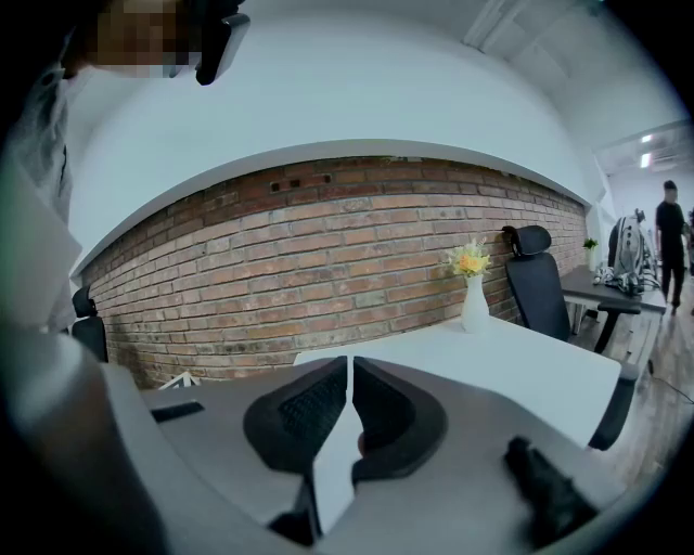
What is the distance between the camera and the spot at (266, 308)? Measure in millimetres. No need to be exact. Leave out the unit.
Answer:
566
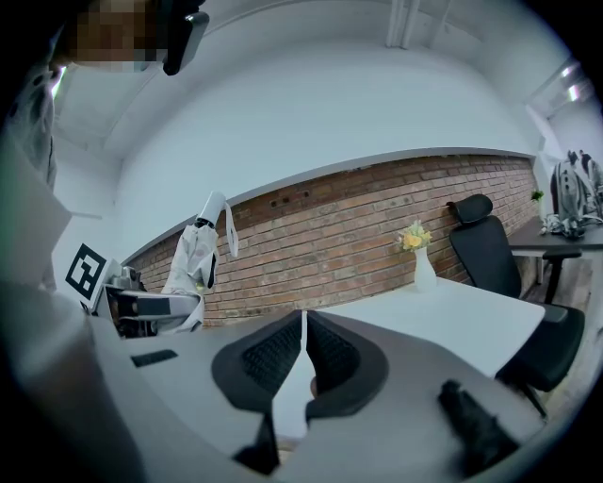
What is the distance between the camera and the brick wall at (358, 226)? Measure in millimetres. No need to be exact. Leave out the unit.
Answer:
716
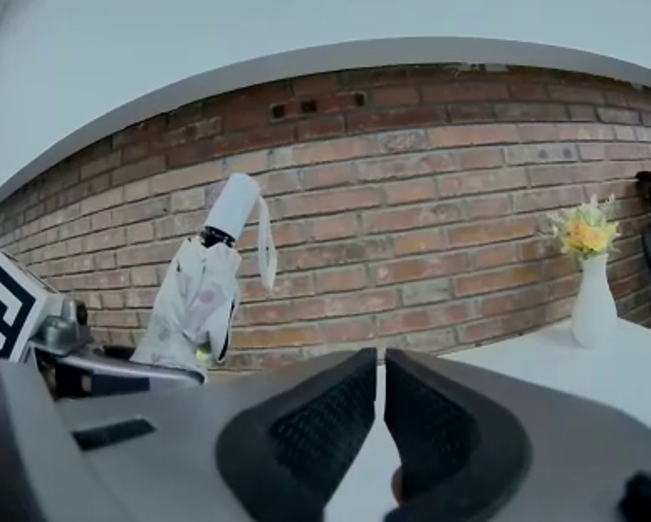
What is the distance between the camera and the brick wall at (425, 217)? Measure in millimetres. No need to be exact. Leave out the unit.
Answer:
523
